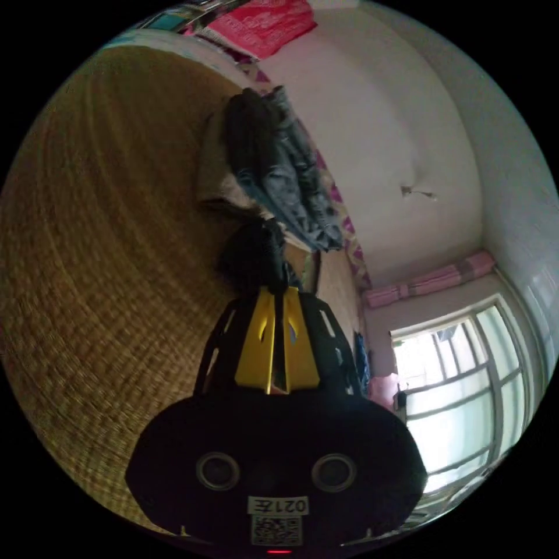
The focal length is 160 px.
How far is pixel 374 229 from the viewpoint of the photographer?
2.119 metres

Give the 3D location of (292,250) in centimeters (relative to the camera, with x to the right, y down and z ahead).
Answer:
(2.5, -9.3, 44.6)

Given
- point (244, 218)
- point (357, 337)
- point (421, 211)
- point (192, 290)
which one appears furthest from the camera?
point (421, 211)

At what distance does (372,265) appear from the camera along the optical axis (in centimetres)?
247.2

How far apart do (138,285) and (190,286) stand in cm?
6.1

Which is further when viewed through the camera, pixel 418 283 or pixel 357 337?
pixel 418 283

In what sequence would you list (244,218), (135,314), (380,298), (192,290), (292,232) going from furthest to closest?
(380,298)
(292,232)
(244,218)
(192,290)
(135,314)

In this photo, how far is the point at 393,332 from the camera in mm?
1998

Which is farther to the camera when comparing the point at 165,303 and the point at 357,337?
the point at 357,337

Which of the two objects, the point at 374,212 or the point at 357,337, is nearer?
the point at 357,337

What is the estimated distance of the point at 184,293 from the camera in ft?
0.545

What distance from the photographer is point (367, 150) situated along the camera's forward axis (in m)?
1.478

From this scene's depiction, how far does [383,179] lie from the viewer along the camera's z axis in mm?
1647

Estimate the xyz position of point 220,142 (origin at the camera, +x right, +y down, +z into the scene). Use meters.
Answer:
(-0.105, -0.241, 0.206)

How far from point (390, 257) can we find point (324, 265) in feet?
7.147

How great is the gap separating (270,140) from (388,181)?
2.305 meters

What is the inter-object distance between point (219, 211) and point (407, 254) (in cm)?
289.2

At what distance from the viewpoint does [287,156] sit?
0.671 ft

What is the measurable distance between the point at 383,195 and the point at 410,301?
5.431ft

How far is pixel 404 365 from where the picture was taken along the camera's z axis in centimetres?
174.4

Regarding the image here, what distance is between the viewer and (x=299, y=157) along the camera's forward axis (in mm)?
209

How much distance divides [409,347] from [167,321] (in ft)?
9.012

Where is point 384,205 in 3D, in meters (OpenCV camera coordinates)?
(1.382, -1.086, 1.860)
